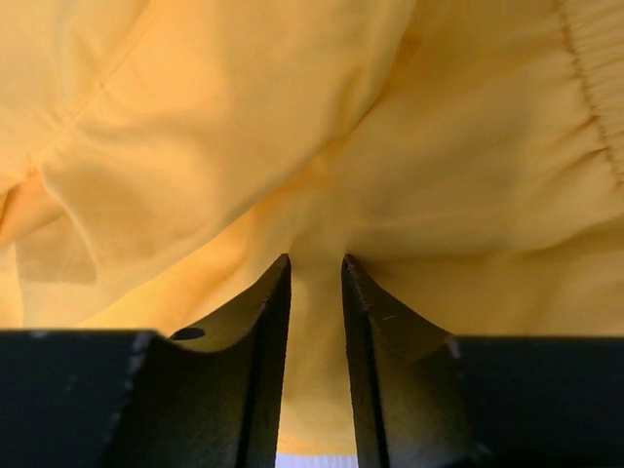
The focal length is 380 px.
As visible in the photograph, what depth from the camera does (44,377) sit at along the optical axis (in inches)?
1.24

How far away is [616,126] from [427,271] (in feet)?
0.229

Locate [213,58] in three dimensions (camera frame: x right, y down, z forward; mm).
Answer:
(-36, -61, 133)

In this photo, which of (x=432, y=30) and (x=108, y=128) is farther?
(x=108, y=128)

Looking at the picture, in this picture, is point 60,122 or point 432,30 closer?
point 432,30

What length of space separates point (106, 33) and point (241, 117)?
0.215 feet

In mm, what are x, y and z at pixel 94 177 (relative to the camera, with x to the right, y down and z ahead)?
(-100, -22, 168)

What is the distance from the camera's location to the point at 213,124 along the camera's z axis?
0.459ft

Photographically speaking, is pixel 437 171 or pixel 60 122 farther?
pixel 60 122

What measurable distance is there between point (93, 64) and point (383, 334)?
15.7 centimetres

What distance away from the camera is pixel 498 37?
110mm

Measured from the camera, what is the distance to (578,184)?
110mm

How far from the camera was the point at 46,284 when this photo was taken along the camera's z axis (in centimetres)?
20.3

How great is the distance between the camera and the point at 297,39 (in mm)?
121

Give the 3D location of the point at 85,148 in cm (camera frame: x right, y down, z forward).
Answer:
(-10.3, -3.5, 16.6)

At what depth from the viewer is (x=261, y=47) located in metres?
0.127

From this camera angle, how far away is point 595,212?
10.9cm

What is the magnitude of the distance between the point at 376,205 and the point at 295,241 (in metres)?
0.035

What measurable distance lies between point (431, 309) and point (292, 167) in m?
0.072

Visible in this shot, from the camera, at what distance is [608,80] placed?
0.100 m

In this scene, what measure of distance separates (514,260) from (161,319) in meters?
0.154
